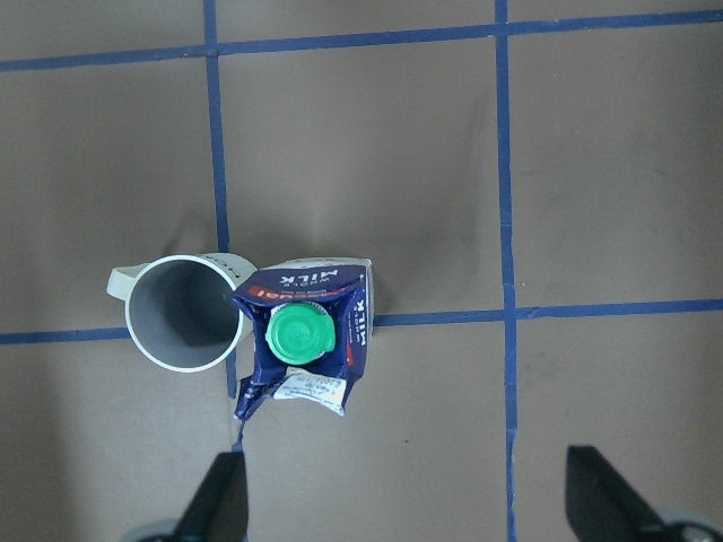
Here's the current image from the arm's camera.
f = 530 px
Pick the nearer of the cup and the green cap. green cap
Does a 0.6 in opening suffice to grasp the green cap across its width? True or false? False
